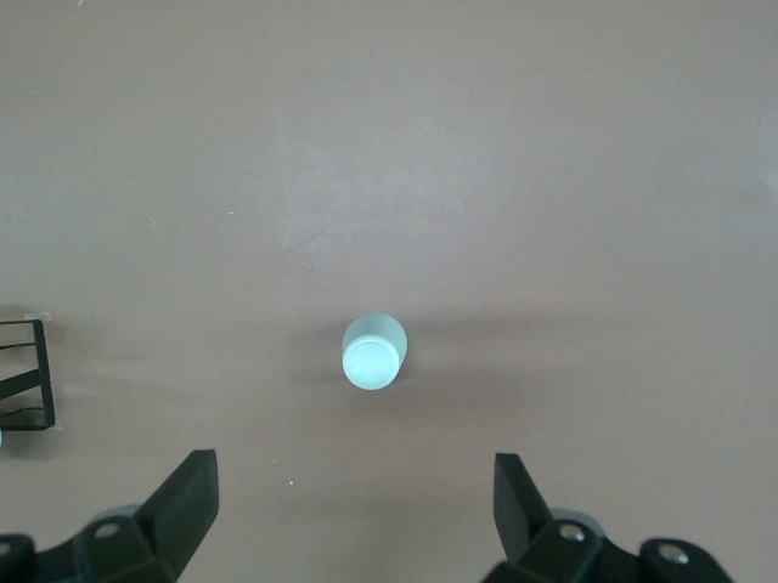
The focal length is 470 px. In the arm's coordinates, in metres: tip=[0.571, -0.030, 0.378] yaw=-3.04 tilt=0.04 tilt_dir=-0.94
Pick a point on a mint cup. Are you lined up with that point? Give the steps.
Mint cup: pixel (373, 339)
Where the gripper would land: (386, 324)
Error right in the picture ~ -0.011 m
Error up in the picture ~ -0.007 m
Picture right, in the arm's axes = (cos(yaw), sin(yaw)) = (cos(-3.04), sin(-3.04)) = (-0.995, -0.101)
Picture up, in the arm's axes = (-sin(yaw), cos(yaw)) = (0.101, -0.995)
Move = error right * picture right + error up * picture up = -0.011 * (-0.995, -0.101) + (-0.007) * (0.101, -0.995) = (0.010, 0.008) m
Goal = tip + move = (0.571, -0.030) + (0.010, 0.008) = (0.581, -0.022) m
Length of the move = sqrt(0.010**2 + 0.008**2) = 0.013 m
Lined up (within 0.02 m)? 0.013 < 0.02, so yes
